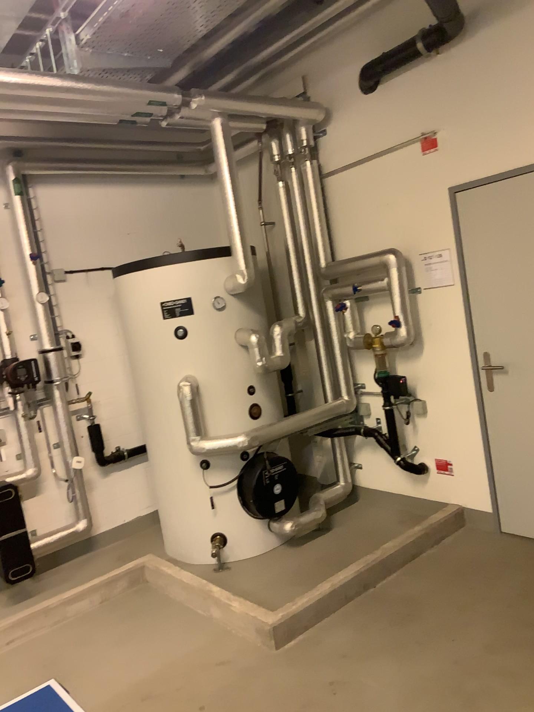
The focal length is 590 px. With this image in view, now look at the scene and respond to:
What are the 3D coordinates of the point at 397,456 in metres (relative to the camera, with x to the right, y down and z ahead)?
(0.90, 0.74, 4.05)

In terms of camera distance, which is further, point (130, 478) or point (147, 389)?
point (130, 478)

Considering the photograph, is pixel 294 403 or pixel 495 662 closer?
pixel 495 662

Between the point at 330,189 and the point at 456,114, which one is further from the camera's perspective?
the point at 330,189

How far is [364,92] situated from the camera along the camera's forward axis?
3.53 meters

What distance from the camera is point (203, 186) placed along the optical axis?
497 centimetres

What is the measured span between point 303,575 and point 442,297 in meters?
1.79

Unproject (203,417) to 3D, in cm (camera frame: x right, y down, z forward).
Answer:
(-39, 43, 369)

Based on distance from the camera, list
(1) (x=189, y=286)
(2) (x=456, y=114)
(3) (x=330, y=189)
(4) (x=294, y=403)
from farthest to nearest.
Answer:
(4) (x=294, y=403) > (3) (x=330, y=189) > (1) (x=189, y=286) > (2) (x=456, y=114)

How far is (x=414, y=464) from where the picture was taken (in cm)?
395

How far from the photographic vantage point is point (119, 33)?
8.63 feet

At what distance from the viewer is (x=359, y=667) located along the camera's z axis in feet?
8.22

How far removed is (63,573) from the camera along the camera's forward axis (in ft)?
12.5

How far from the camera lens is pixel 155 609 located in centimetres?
326

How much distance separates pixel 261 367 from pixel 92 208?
5.97ft

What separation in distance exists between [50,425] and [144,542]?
1.08 m

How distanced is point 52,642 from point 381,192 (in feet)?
10.4

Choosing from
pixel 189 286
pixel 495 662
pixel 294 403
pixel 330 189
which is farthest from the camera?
pixel 294 403

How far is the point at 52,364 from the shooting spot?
408 centimetres

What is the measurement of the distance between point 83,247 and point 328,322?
1.88 meters

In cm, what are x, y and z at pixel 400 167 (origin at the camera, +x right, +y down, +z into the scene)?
(81, -109, 357)

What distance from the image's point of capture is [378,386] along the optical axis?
3.96m

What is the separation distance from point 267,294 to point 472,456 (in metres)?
1.91
